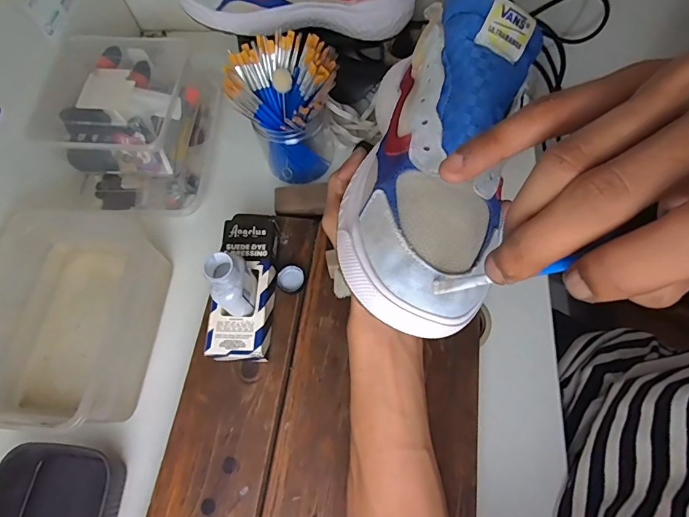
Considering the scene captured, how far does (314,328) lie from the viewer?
1.400ft

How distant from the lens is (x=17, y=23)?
460mm

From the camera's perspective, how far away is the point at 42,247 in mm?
468

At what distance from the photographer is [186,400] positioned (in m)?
0.41

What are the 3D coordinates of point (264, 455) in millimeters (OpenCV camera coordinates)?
(-73, 181, 387)

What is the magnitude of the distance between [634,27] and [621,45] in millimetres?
38

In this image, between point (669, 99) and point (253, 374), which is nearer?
point (669, 99)

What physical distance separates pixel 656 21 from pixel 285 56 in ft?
2.12

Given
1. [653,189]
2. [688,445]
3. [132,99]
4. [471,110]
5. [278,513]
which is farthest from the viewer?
[132,99]

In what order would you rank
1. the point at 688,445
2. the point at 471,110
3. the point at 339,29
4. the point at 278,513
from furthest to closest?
the point at 339,29 > the point at 278,513 > the point at 688,445 > the point at 471,110

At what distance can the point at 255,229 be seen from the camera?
43.5 centimetres

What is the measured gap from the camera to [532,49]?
260 mm

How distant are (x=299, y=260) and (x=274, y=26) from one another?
310 mm

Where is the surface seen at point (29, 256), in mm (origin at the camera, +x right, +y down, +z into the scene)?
(-344, -2, 459)

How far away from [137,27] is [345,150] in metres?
0.42

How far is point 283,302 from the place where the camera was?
43.7 centimetres

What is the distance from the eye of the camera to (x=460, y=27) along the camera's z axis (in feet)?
0.83

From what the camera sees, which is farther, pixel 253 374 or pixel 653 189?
pixel 253 374

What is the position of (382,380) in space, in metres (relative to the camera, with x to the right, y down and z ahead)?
(0.027, 0.085, 0.292)

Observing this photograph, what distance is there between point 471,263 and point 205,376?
0.30 metres

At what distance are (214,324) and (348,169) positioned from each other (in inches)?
7.90

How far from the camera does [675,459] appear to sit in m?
0.29

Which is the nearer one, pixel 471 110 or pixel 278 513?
pixel 471 110
